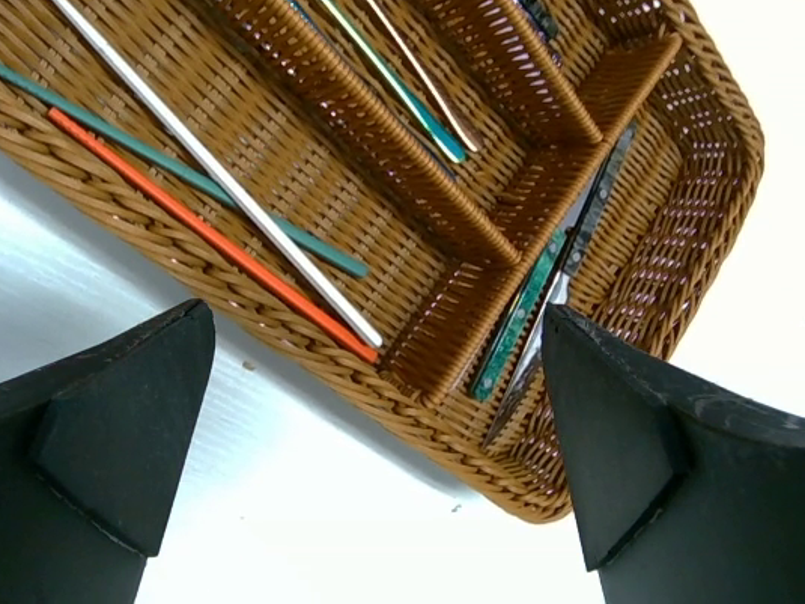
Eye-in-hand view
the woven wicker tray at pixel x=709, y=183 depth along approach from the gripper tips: 0.208 meters.
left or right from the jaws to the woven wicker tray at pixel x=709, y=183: Right.
